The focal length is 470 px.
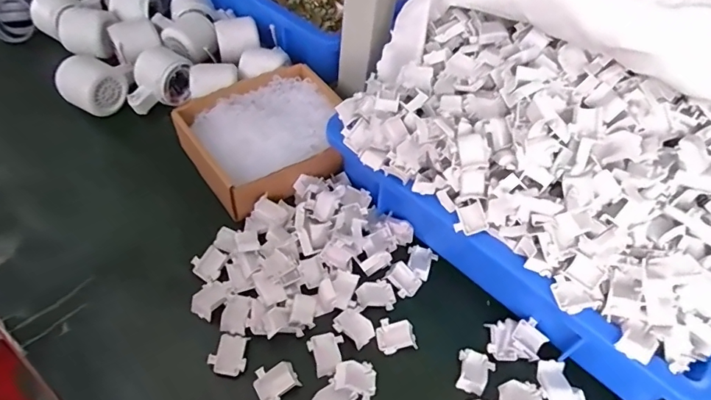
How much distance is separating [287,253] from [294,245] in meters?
0.011

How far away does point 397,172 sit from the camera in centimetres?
40.4

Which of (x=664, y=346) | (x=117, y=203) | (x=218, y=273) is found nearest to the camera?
(x=664, y=346)

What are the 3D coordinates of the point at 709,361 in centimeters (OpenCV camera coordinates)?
(25.0, 11.4, 33.0)

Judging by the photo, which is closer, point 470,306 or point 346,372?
point 346,372

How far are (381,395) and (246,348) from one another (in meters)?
0.115

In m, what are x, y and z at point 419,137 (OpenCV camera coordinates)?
(0.055, -0.054, 0.402)

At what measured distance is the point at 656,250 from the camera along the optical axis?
34.8 centimetres

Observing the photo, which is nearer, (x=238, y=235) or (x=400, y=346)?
(x=400, y=346)

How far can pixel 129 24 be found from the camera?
56.7 cm

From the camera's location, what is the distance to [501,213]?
1.226 feet

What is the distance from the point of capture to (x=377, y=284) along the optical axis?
1.407 ft

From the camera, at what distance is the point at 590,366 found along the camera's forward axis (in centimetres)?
38.0

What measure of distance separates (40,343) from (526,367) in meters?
0.399

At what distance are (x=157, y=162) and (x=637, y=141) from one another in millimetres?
458

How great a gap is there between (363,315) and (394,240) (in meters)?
0.087

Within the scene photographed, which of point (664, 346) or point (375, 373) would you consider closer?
point (664, 346)

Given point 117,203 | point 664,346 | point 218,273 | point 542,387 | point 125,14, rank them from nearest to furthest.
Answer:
point 664,346, point 542,387, point 218,273, point 117,203, point 125,14

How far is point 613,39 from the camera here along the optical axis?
0.305m

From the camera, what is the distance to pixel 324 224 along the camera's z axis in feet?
1.453

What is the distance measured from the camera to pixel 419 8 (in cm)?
43.1

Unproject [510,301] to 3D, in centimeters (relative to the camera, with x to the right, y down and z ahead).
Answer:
(13.9, 9.1, 41.8)

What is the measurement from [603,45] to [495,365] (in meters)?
0.259
